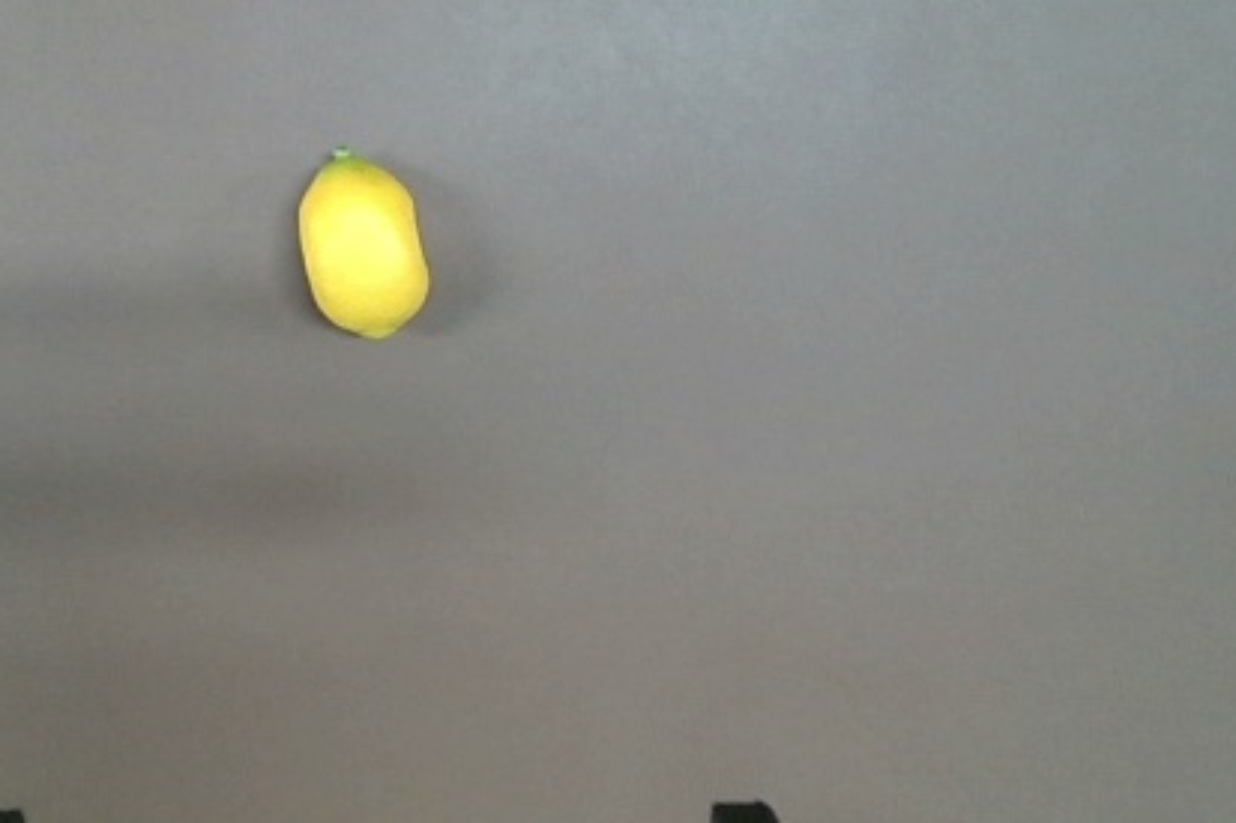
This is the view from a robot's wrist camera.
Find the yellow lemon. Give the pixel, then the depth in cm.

(x=366, y=243), 53.5 centimetres

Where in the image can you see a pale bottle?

No pale bottle in this image.

